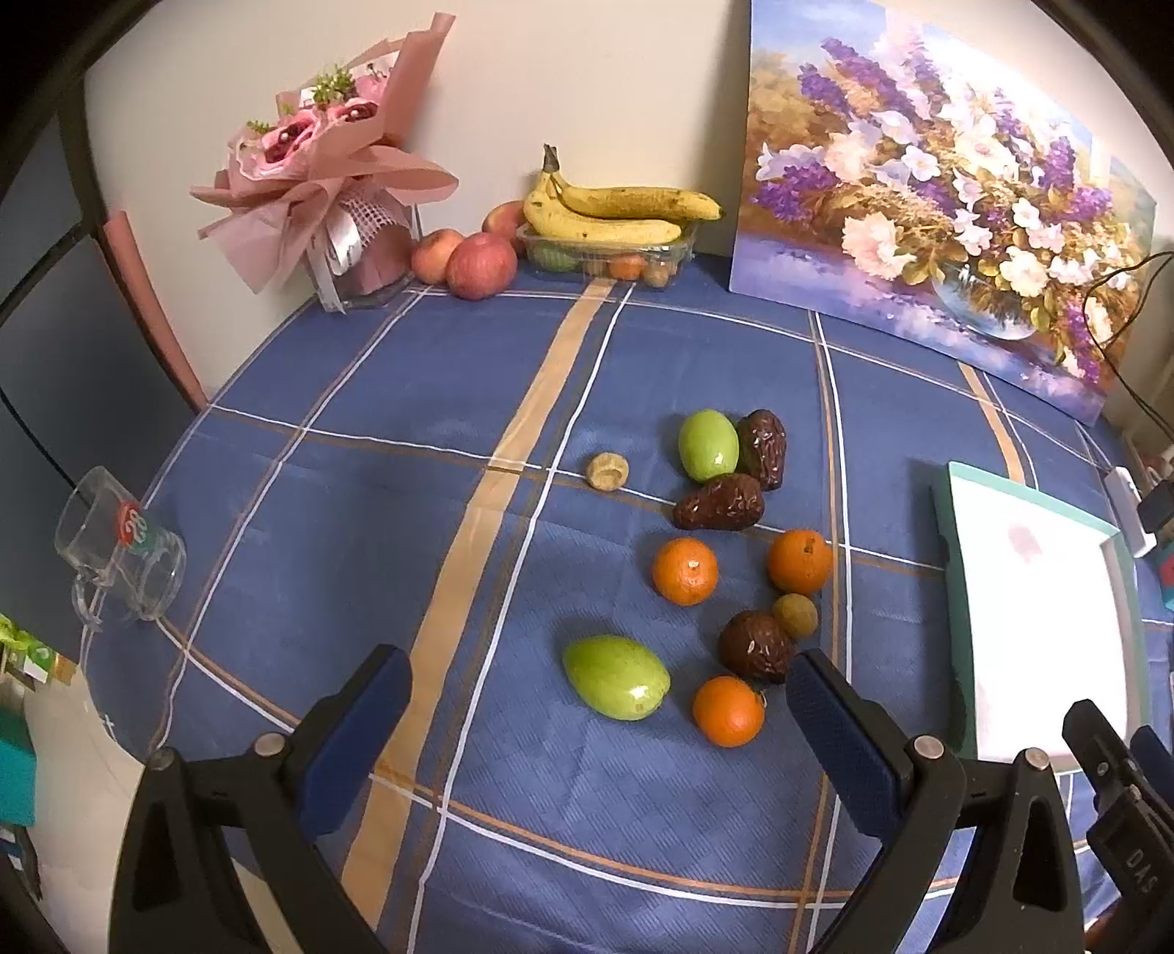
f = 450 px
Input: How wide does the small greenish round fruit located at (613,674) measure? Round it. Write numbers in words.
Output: Five centimetres
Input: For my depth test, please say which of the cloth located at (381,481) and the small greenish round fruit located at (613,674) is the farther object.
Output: The cloth
